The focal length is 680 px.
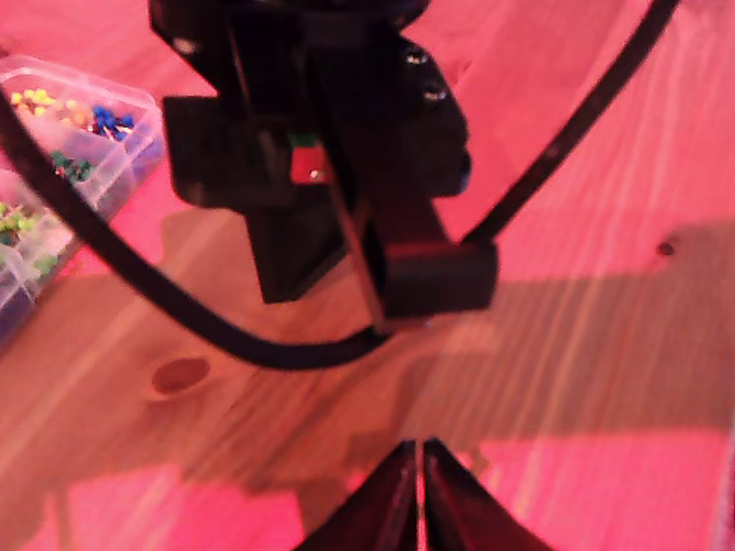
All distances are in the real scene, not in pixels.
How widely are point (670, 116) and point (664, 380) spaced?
5.07 inches

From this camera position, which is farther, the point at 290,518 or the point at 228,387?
the point at 228,387

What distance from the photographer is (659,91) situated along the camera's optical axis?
29.1cm

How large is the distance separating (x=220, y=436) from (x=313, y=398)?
2.7cm

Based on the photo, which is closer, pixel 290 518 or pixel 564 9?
pixel 290 518

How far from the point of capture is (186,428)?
0.189 metres

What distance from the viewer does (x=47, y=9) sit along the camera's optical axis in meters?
0.306

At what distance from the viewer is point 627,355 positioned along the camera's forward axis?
209mm

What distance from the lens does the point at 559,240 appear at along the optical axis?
0.237 m

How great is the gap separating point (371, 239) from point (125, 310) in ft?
0.438

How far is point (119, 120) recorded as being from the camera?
254 mm

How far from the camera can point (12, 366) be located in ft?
0.655

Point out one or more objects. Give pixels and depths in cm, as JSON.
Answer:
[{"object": "box", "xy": [69, 84], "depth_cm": 25.4}]

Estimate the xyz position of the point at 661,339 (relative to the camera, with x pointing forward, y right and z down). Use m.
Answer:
(0.213, 0.093, 0.020)

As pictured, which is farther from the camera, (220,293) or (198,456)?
(220,293)

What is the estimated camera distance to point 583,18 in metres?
0.322

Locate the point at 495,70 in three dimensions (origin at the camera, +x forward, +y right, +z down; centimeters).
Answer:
(29.5, 5.5, -8.7)

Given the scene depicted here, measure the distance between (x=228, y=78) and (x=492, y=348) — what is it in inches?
4.24
